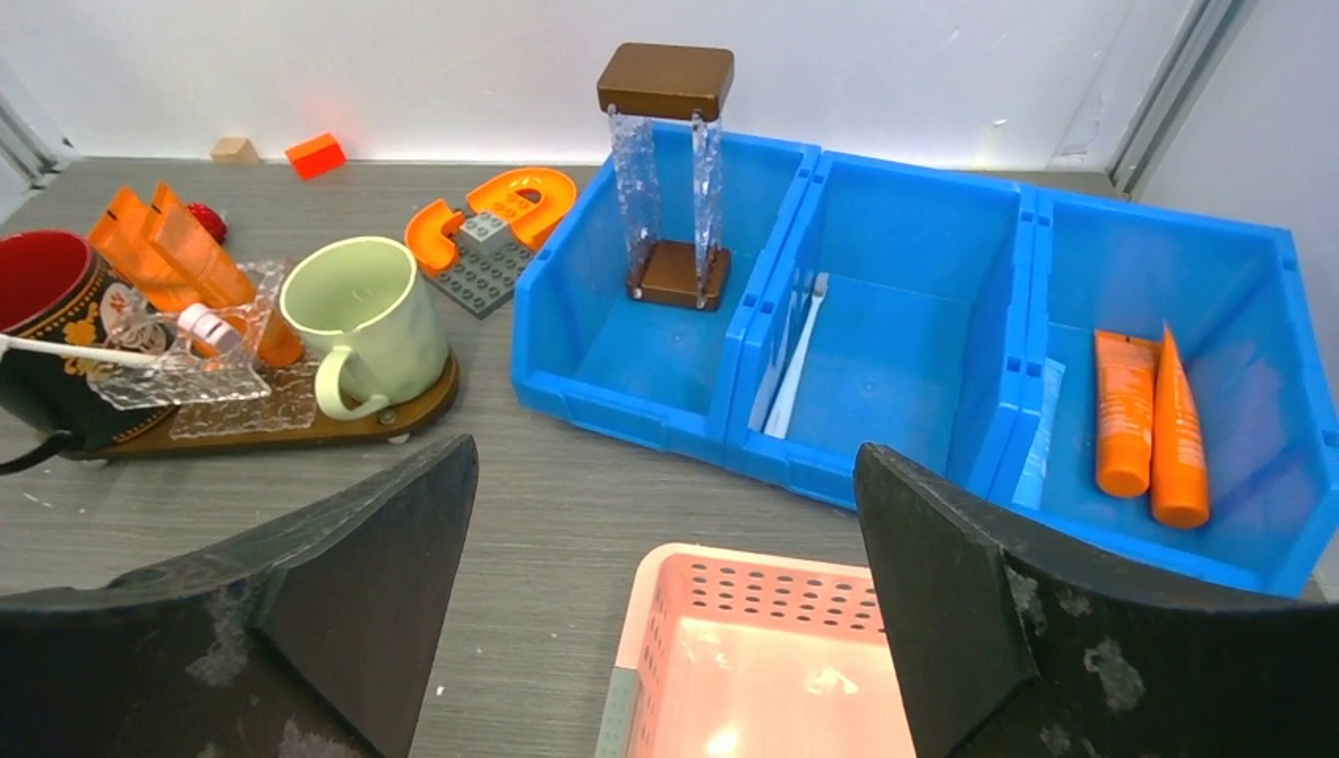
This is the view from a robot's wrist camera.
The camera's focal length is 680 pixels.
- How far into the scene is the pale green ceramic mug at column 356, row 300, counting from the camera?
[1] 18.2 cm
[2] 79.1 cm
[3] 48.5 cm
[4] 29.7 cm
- [3] 48.5 cm
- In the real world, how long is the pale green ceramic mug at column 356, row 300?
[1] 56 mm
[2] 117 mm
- [2] 117 mm
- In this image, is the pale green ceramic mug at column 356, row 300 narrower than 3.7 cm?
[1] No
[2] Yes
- [1] No
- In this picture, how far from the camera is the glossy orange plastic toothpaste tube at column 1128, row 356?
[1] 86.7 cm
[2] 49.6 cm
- [2] 49.6 cm
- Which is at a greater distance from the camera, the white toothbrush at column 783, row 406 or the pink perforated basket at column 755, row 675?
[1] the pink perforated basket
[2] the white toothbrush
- [2] the white toothbrush
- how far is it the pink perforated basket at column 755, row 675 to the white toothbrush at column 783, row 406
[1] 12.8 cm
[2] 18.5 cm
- [2] 18.5 cm
